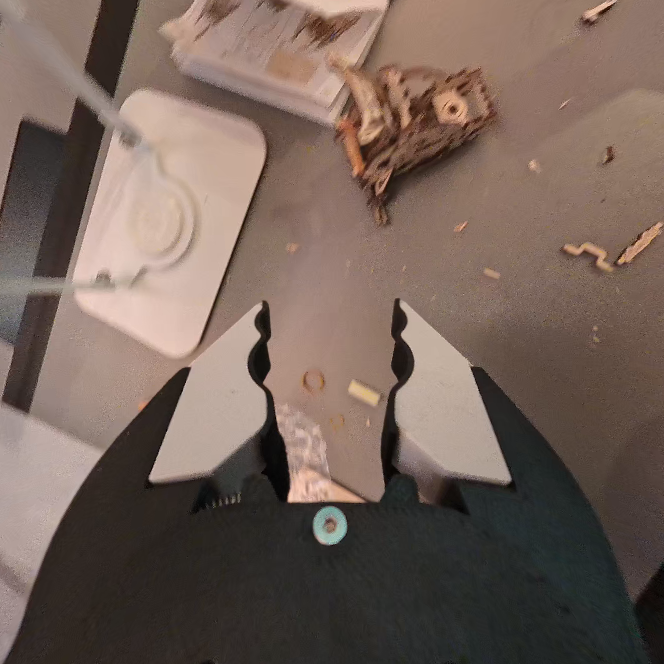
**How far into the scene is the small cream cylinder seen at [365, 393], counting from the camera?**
Approx. 22.5 cm

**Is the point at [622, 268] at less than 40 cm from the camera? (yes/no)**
Yes

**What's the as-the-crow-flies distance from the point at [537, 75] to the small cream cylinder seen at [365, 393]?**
Approx. 25.7 cm

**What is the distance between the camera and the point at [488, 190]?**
Approx. 20.4 cm

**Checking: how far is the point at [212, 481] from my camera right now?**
Approx. 6.1 cm

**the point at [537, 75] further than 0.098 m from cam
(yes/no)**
Yes

